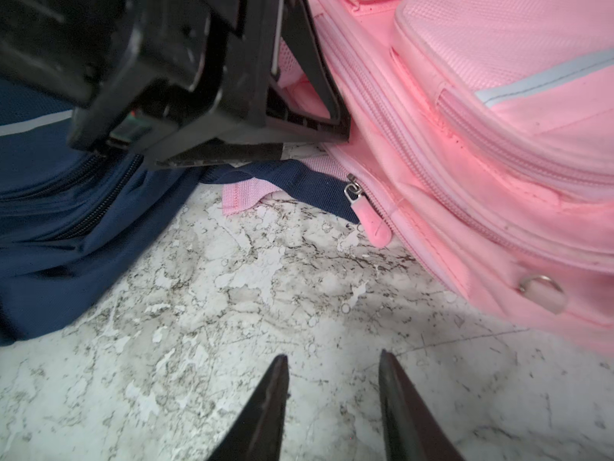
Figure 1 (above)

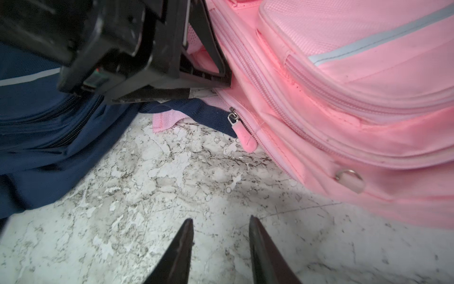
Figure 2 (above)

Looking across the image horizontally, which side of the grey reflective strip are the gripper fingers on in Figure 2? Left
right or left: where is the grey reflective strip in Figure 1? Right
